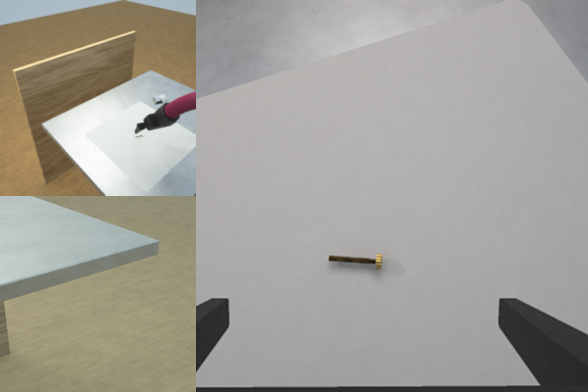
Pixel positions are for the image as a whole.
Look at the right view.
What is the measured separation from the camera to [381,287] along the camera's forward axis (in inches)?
8.34

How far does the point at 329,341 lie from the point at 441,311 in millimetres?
67

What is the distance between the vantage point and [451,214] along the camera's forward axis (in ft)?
0.75

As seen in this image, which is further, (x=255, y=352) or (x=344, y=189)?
(x=344, y=189)

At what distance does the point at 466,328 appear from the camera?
0.20 metres

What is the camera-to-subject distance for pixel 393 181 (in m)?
0.24

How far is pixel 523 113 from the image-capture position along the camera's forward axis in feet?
0.84

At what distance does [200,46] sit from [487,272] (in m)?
0.29

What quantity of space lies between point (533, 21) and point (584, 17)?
0.04m

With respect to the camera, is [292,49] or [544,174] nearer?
[544,174]

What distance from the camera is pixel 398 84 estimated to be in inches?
10.64

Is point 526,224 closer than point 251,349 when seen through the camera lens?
No

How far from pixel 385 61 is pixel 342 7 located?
0.07 meters

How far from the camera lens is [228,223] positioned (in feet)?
0.75

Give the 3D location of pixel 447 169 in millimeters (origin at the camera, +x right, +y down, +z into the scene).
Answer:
(38, -18, 241)

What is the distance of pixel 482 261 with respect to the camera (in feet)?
0.71

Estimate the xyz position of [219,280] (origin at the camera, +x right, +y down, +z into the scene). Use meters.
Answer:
(-0.107, 0.053, 0.215)
